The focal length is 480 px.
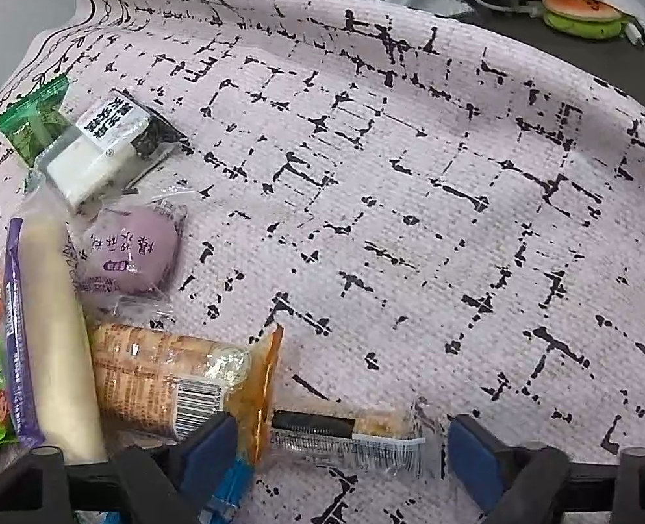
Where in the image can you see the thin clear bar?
(347, 434)

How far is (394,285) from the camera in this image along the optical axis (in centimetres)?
17.9

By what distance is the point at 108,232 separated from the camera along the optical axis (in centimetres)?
19.5

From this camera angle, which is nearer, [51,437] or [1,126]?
[51,437]

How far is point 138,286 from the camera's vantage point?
193 mm

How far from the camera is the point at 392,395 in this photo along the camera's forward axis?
163mm

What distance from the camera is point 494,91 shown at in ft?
0.587

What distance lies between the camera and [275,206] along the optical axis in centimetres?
21.3

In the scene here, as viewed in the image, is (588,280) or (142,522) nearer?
(142,522)

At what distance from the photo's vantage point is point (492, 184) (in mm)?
185

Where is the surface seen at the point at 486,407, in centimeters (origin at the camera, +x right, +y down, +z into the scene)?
(5.6, 4.9, 15.3)

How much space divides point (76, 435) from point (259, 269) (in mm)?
96

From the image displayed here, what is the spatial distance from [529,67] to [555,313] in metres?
0.094

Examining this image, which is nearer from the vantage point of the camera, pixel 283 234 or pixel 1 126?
pixel 283 234

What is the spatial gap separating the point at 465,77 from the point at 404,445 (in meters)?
0.143

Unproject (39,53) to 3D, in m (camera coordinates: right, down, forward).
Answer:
(-0.249, -0.188, 0.345)

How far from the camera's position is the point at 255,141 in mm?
231

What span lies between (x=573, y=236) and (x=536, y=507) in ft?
0.449
